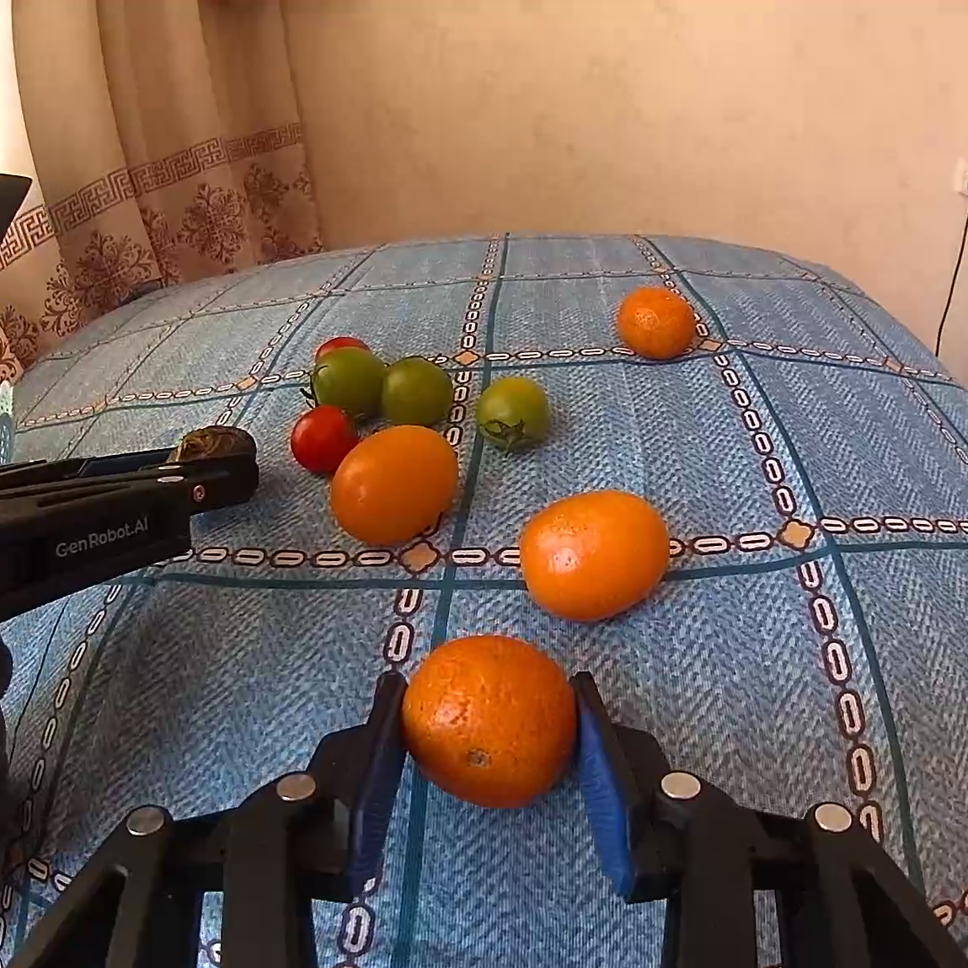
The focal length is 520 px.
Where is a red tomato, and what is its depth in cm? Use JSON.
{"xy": [322, 435], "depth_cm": 18.8}
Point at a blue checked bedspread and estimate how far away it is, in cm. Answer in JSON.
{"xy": [874, 625], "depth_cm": 12.3}
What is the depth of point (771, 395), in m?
0.201
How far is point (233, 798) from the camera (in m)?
0.117
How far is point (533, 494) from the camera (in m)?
0.181
